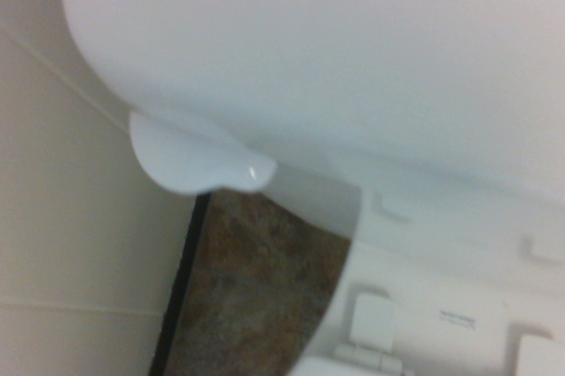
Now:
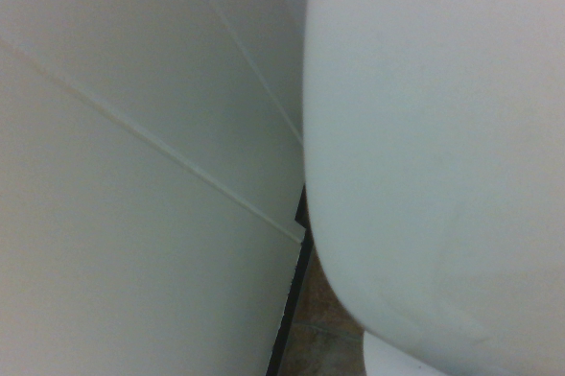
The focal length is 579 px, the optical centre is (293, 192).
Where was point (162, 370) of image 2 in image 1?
[52, 272]
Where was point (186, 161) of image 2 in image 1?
[66, 89]
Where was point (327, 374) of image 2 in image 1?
[227, 315]
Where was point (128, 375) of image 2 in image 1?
[17, 265]
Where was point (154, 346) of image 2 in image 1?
[43, 247]
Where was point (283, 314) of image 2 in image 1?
[183, 257]
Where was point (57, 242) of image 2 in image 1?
out of view
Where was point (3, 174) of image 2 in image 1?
out of view
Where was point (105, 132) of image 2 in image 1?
out of view
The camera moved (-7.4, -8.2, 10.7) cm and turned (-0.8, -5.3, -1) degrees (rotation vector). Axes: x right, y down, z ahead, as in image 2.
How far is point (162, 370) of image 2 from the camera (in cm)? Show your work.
Same point in image 1: (52, 272)
Lens distortion: small
Without the rotation = (52, 272) rotated by (0.8, 5.3, 1) degrees = (112, 258)
Parallax in y = 258 − 370 = -112 px
Pixels from centre = 258 − 192 = 66 px
Depth = (focal length × move down − pixels from centre × move ahead) ÷ parallax = (579 × (-8.2) − 66 × 10.7) ÷ (-112) = (-4747.8 − 706.2) ÷ (-112) = -5454 ÷ (-112) = 48.7 cm
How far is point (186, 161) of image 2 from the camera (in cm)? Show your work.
Same point in image 1: (66, 89)
Lens distortion: small
Without the rotation = (66, 89) rotated by (0.8, 5.3, 1) degrees = (127, 81)
Parallax in y = 81 − 161 = -80 px
Pixels from centre = 81 − 192 = -111 px
Depth = (focal length × move down − pixels from centre × move ahead) ÷ parallax = (579 × (-8.2) − (-111) × 10.7) ÷ (-80) = (-4747.8 − (-1187.7)) ÷ (-80) = -3560.1 ÷ (-80) = 44.5 cm
